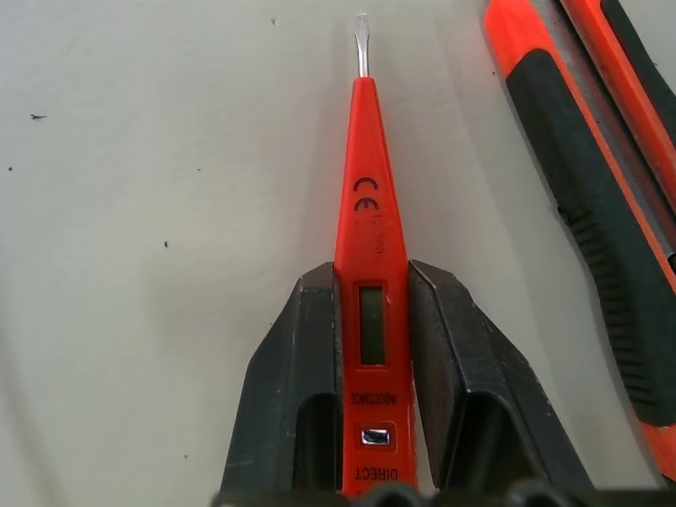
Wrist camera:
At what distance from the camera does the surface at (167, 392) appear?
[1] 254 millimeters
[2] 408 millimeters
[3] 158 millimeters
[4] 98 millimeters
[4]
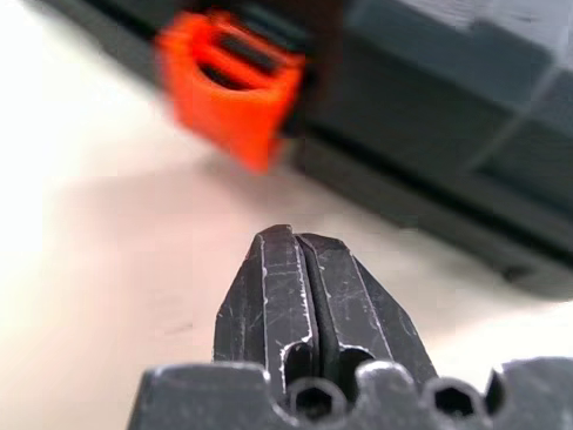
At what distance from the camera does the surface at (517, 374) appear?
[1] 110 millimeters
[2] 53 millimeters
[2]
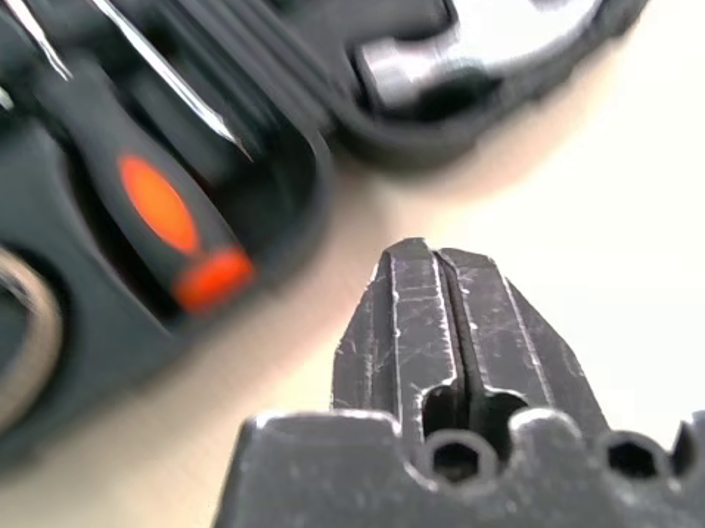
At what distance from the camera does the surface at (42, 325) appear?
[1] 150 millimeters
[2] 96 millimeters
[1]
